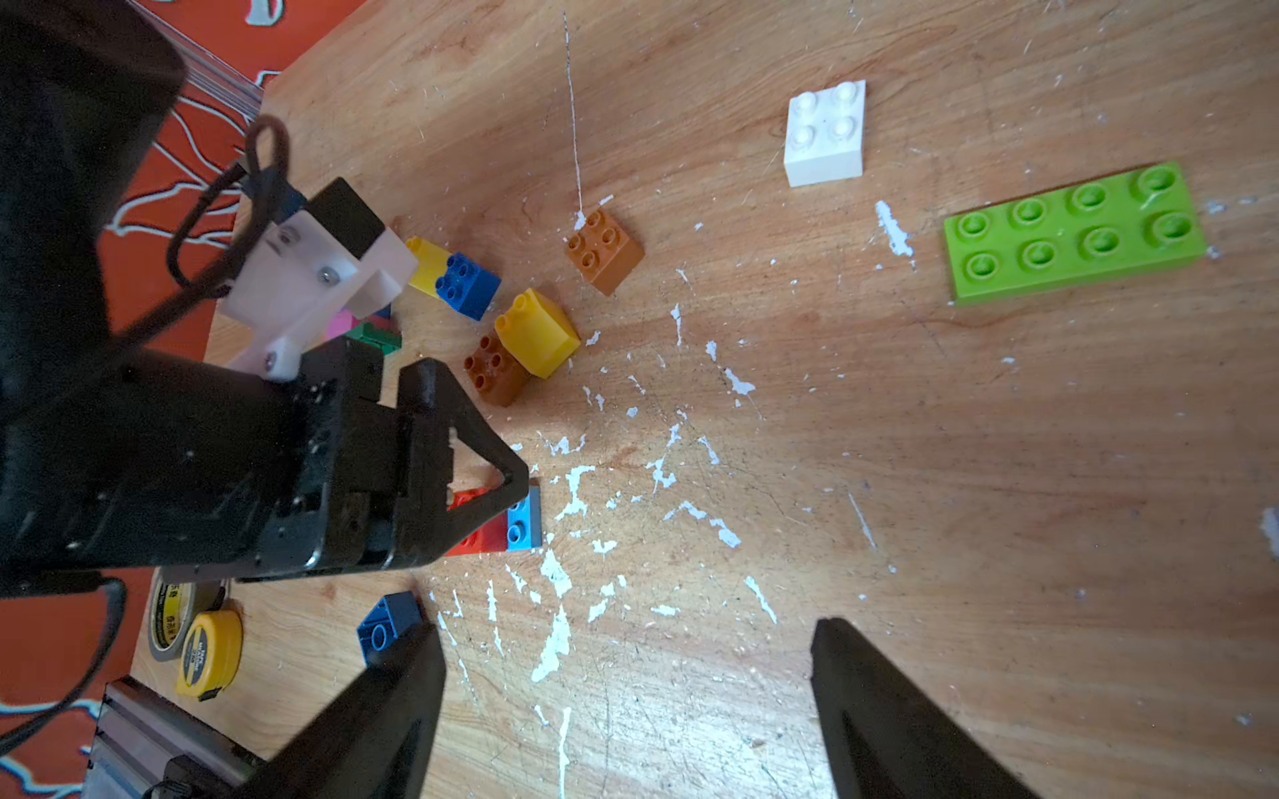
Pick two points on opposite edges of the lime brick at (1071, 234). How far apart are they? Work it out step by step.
Physical span ≈ 3.4 cm
Edge pixels: (1060, 189), (1083, 283)
Apparent span = √((1083 − 1060)² + (283 − 189)²) = 97 px
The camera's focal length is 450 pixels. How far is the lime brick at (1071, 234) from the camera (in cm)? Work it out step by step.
Distance from the camera = focal length × physical span ÷ apparent span = 450 × 3.4 ÷ 97 = 15.8 cm
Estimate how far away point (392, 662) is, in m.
0.080
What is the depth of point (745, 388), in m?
0.212
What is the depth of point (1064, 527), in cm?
14.9
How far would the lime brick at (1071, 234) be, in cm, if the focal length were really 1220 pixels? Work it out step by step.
Distance from the camera = focal length × physical span ÷ apparent span = 1220 × 3.4 ÷ 97 = 42.8 cm
